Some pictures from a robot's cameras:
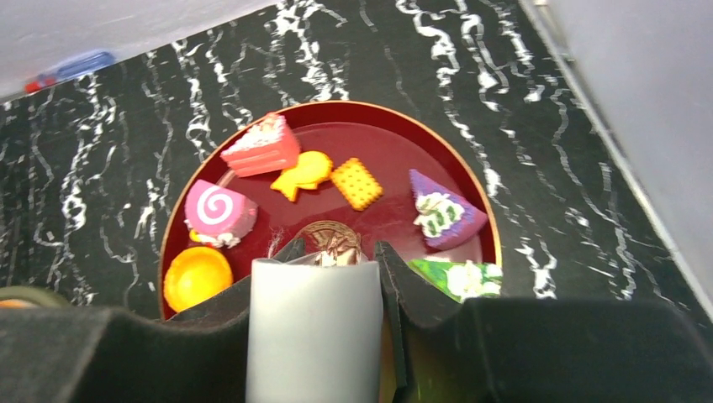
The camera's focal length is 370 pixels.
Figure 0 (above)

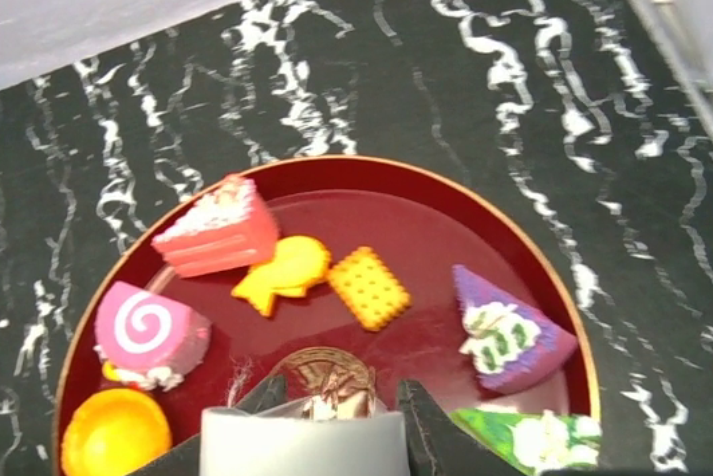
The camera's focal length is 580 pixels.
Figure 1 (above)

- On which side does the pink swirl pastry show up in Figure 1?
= left
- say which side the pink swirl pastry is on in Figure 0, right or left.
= left
